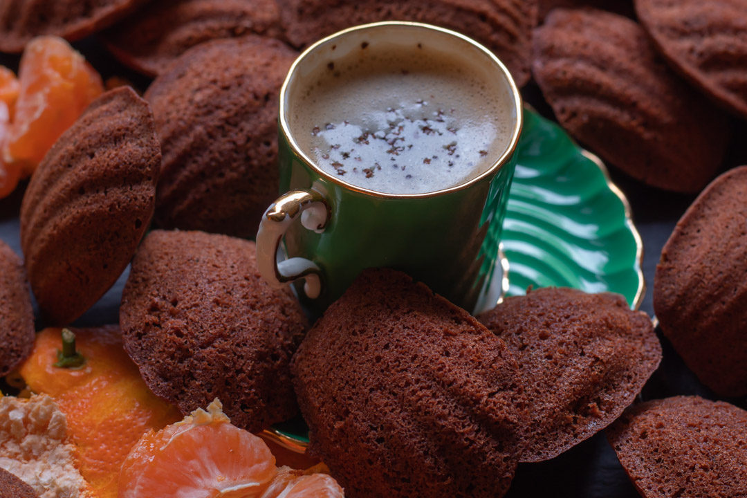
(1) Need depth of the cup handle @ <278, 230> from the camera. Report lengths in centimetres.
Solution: Approximately 25.8 centimetres.
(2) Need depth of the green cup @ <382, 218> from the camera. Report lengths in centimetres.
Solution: Approximately 26.3 centimetres.
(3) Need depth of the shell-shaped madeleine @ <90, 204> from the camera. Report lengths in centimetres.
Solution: Approximately 28.6 centimetres.
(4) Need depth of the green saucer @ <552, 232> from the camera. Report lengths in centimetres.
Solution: Approximately 34.2 centimetres.
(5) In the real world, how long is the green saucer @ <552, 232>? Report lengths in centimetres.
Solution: Approximately 12.8 centimetres.
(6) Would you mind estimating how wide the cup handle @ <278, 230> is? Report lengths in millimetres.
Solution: Approximately 16 millimetres.
